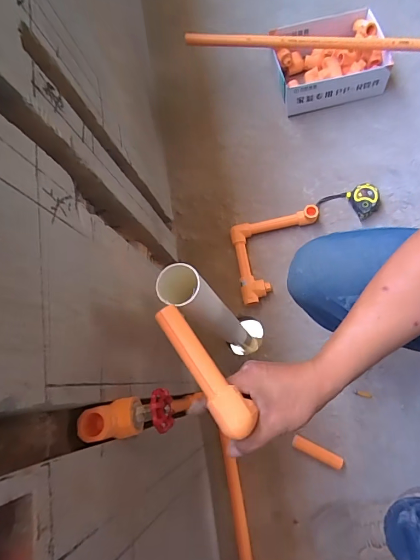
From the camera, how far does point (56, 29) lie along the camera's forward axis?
524 mm

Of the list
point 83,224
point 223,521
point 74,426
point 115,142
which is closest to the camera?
point 74,426

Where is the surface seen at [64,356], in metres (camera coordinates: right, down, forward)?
(-0.133, 0.074, 0.380)

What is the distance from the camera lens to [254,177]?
3.096 ft

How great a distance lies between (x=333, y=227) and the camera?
0.877m

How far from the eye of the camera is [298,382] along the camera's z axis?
391mm

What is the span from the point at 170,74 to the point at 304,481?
1.052 meters

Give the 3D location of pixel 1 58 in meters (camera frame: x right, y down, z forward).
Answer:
(-0.196, -0.217, 0.394)

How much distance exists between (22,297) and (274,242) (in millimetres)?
649

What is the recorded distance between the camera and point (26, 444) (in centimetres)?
36.5

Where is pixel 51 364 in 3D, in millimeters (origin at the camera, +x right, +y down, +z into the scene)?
(-136, 77, 359)

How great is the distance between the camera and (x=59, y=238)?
41.5 cm

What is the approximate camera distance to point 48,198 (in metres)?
0.411

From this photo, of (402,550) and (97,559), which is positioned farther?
(402,550)

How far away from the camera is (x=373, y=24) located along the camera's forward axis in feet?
2.910

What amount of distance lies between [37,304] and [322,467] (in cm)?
65.7

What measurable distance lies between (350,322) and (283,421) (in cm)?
13.3

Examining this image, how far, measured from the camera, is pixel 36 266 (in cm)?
36.8

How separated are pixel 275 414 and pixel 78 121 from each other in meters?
0.456

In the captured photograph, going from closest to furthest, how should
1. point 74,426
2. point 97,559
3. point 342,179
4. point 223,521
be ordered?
1. point 97,559
2. point 74,426
3. point 223,521
4. point 342,179

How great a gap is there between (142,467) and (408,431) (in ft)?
1.872

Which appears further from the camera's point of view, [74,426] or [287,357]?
[287,357]

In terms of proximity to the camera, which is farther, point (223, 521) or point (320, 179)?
point (320, 179)
